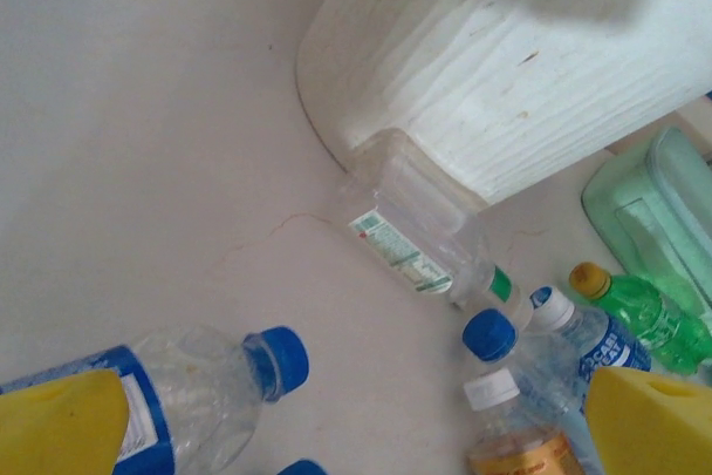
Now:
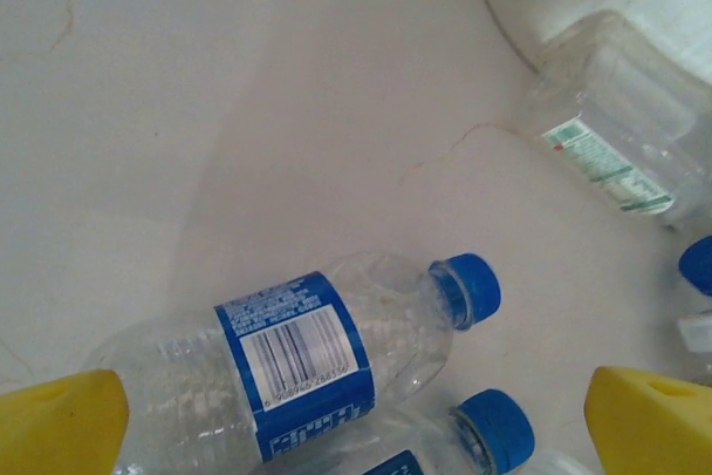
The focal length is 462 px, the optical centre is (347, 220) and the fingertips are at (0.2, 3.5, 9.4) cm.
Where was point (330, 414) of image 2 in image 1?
out of view
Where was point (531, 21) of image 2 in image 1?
[340, 132]
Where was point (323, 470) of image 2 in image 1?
out of view
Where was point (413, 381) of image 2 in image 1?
[220, 455]
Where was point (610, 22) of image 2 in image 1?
[398, 137]
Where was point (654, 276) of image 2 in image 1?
[444, 346]
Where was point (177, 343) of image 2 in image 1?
out of view
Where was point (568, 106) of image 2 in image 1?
[368, 199]
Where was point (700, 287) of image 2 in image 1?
[478, 354]
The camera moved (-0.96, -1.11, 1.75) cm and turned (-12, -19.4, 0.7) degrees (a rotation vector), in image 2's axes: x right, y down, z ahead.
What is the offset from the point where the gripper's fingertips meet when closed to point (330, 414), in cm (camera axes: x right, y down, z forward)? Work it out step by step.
In image 1: out of view, so can't triangulate
Estimated depth ≈ 15.3 cm
Right of the camera = (x − centre x) × depth / focal length = (330 − 347) × 15.3 / 462 = -0.6 cm
Down from the camera = (y − centre y) × depth / focal length = (414 − 220) × 15.3 / 462 = 6.4 cm
From the fingertips = (right, down, depth) − fingertips = (-0.6, 6.4, 15.3) − (0.2, 3.5, 9.4) = (-0.8, 2.9, 5.9) cm
Between the fingers? no
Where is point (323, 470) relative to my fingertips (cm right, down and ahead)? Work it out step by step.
In image 1: out of view, so can't triangulate
Estimated depth ≈ 15.7 cm
Right of the camera = (x − centre x) × depth / focal length = (323 − 347) × 15.7 / 462 = -0.8 cm
Down from the camera = (y − centre y) × depth / focal length = (470 − 220) × 15.7 / 462 = 8.5 cm
From the fingertips = (right, down, depth) − fingertips = (-0.8, 8.5, 15.7) − (0.2, 3.5, 9.4) = (-1.0, 5.0, 6.3) cm
Between the fingers? no
